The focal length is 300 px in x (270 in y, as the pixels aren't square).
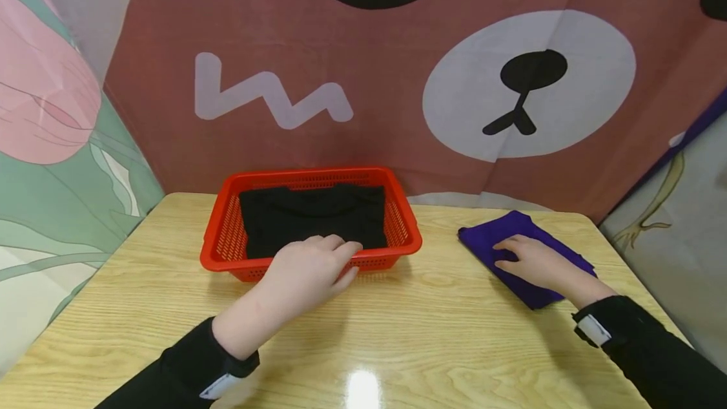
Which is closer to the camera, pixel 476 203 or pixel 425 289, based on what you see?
pixel 425 289

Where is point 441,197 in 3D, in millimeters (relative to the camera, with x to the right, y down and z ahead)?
(181, -19, 717)

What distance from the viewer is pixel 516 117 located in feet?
1.800

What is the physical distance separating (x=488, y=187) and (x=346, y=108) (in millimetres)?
364

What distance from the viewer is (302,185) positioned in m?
0.650

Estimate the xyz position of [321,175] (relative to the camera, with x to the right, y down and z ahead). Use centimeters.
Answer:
(-8.9, -6.8, 64.4)

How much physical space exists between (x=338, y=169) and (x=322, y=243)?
1.002 ft

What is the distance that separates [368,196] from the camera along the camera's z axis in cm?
65.8

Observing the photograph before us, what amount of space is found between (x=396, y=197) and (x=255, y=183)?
291 mm

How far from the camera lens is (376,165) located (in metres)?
0.652

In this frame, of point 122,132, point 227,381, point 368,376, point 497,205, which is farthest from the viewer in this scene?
point 497,205

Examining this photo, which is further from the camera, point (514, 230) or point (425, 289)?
point (514, 230)

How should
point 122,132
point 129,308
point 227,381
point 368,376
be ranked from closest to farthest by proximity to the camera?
point 227,381 → point 368,376 → point 129,308 → point 122,132

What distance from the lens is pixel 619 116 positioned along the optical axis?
0.526m

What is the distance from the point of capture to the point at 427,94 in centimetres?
53.3

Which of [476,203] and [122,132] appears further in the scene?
[476,203]

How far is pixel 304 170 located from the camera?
2.071 feet

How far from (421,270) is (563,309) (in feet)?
0.775

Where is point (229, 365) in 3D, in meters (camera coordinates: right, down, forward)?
(-0.124, 0.165, 0.282)

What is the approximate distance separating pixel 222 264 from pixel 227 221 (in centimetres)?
12.4

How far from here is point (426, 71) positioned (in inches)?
19.79

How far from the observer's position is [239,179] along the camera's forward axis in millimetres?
605

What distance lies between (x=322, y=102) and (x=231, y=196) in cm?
26.8
